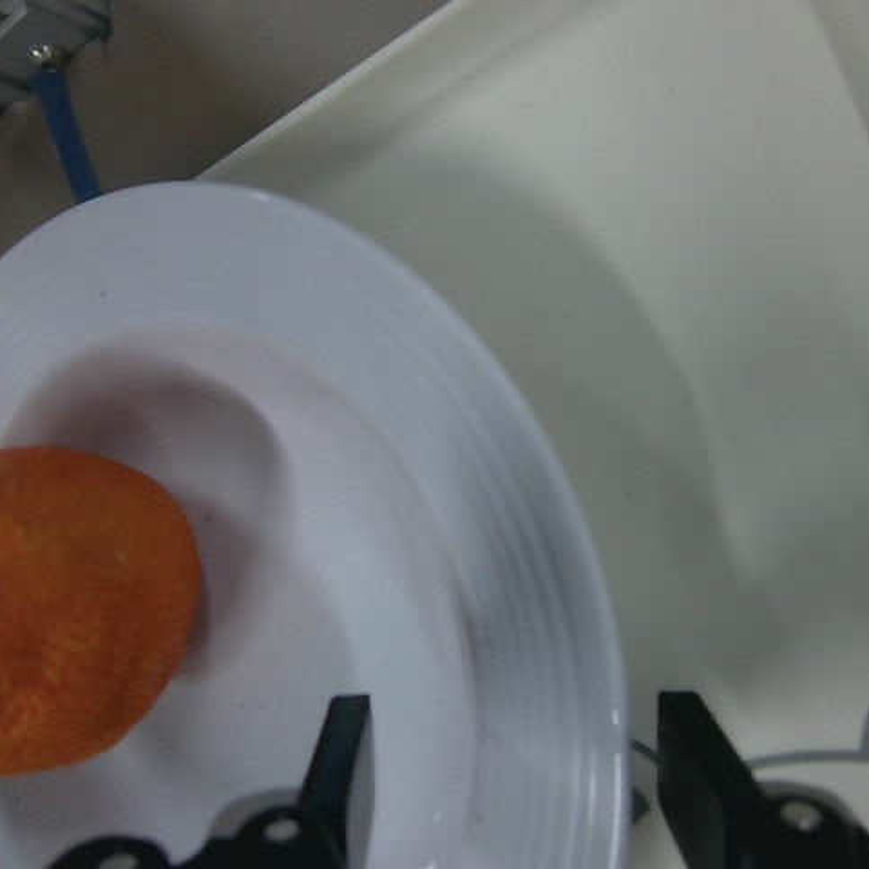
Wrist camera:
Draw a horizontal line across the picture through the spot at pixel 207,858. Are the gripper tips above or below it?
Above
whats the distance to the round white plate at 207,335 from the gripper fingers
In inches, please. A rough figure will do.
~4 inches
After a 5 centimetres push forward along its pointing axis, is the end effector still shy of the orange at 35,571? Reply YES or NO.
NO
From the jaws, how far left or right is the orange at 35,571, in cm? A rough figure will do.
Left 10 centimetres
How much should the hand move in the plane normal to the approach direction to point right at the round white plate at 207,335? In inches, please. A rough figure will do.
Left 3 inches / up 3 inches
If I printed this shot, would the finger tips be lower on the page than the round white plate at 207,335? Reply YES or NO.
YES
